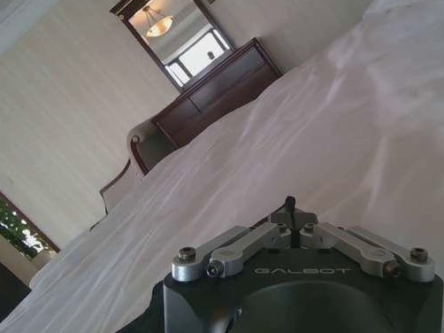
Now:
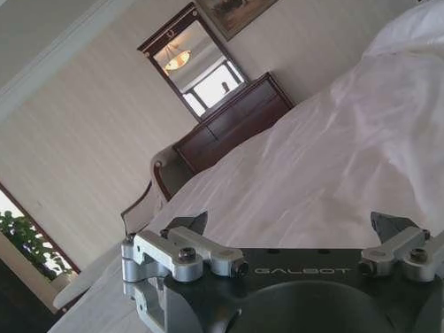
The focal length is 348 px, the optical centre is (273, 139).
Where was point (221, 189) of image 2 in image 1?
[185, 180]
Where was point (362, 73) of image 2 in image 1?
[372, 28]
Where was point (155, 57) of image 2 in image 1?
[130, 20]
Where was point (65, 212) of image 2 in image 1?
[40, 190]
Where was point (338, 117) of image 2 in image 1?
[345, 84]
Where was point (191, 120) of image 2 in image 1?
[172, 91]
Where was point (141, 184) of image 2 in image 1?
[120, 160]
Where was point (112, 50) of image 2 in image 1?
[82, 12]
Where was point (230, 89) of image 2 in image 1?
[214, 58]
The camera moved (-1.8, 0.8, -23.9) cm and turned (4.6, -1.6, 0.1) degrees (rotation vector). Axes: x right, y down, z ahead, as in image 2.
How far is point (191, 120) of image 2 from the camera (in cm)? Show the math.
Match in image 1: (172, 91)
Lens distortion: small
Without the rotation = (172, 91) rotated by (-4.6, 1.6, -0.1) degrees = (183, 120)
Parallax in x = 183 - 191 = -8 px, too small to triangulate
Estimated depth: about 371.9 cm
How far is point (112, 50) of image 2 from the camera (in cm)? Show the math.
Match in image 1: (82, 12)
Lens distortion: small
Without the rotation = (82, 12) rotated by (-4.6, 1.6, -0.1) degrees = (99, 45)
Parallax in x = 99 - 112 = -13 px
Pixels from centre = 99 - 273 = -174 px
Depth = (focal length * move right - pixels from centre * move ahead) / parallax = (348 * (-1.8) - (-174) * (-23.9)) / (-13) = (-626.4 - 4158.6) / (-13) = -4785 / (-13) = 368.1 cm
